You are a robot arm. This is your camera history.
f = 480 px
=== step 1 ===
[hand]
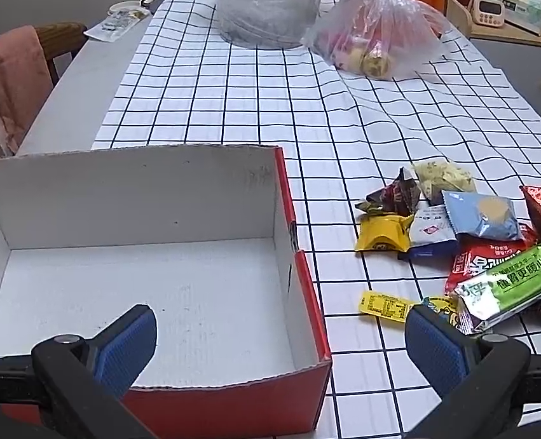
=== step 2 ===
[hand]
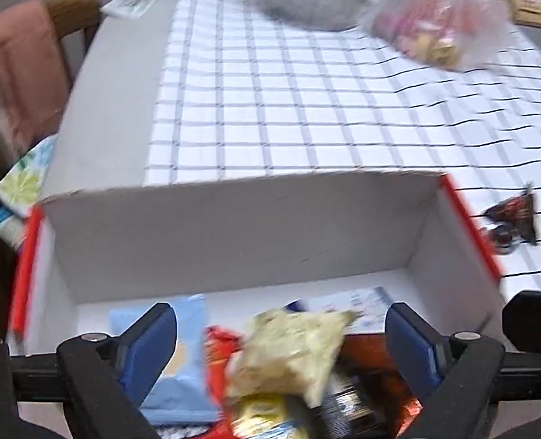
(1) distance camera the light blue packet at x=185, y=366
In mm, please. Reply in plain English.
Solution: The light blue packet at x=185, y=366 sits 246 mm from the camera.
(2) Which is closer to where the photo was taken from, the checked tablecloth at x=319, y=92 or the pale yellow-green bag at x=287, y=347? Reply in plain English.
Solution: Comparing how far the checked tablecloth at x=319, y=92 and the pale yellow-green bag at x=287, y=347 are from the camera, the nearer is the pale yellow-green bag.
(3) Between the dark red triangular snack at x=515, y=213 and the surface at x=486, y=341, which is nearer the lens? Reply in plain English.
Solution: Measured from the camera, the closer of the surface at x=486, y=341 and the dark red triangular snack at x=515, y=213 is the surface at x=486, y=341.
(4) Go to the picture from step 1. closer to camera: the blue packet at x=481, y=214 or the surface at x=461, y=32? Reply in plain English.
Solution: Between the blue packet at x=481, y=214 and the surface at x=461, y=32, the lens is nearest to the blue packet at x=481, y=214.
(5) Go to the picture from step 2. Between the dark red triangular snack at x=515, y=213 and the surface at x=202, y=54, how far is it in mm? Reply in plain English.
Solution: The distance separating the surface at x=202, y=54 and the dark red triangular snack at x=515, y=213 is roughly 459 mm.
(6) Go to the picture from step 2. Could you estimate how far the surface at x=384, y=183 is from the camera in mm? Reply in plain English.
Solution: In camera coordinates, the surface at x=384, y=183 has a depth of 316 mm.
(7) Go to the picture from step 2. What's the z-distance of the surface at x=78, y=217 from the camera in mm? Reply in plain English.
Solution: The distance from the camera to the surface at x=78, y=217 comes out to 287 mm.
